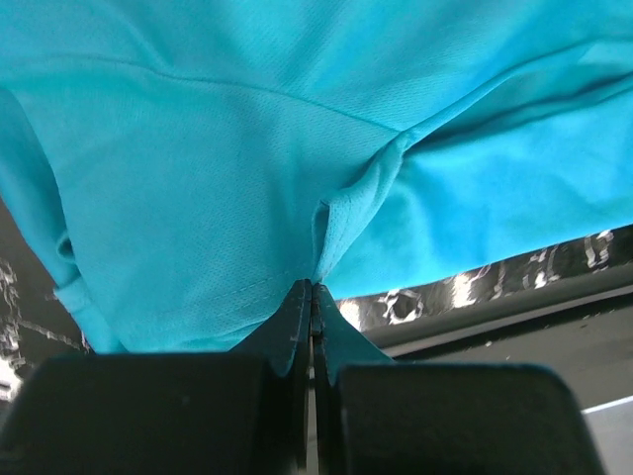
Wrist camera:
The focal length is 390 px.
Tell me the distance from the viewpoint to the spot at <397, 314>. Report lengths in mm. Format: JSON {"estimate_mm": 271}
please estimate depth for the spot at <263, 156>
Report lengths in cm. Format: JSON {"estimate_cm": 17.9}
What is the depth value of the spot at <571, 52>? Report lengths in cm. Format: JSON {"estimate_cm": 19.8}
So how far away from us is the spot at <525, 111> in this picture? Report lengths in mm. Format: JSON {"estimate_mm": 208}
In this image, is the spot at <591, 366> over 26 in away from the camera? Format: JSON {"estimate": false}
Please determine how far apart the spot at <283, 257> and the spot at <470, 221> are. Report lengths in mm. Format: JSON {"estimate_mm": 121}
